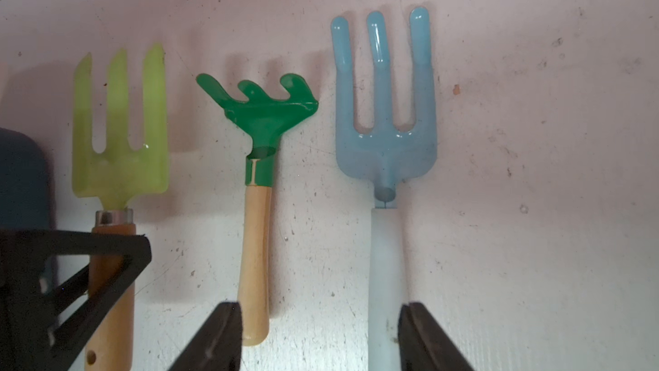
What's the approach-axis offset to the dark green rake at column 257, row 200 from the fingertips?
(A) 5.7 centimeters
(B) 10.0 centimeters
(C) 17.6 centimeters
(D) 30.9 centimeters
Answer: B
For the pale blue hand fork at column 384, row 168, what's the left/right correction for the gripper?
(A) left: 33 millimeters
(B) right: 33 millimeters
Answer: B
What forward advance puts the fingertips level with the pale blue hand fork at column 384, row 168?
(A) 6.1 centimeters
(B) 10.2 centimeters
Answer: B
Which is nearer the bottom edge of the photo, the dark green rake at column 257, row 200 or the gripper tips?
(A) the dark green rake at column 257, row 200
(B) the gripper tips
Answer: B
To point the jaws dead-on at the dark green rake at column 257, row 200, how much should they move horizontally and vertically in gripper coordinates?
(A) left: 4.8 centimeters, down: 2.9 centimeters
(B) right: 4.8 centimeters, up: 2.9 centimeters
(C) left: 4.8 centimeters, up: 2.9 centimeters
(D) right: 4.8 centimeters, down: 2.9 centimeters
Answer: A
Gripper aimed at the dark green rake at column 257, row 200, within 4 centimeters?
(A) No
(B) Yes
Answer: A
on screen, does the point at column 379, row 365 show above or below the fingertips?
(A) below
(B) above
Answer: A
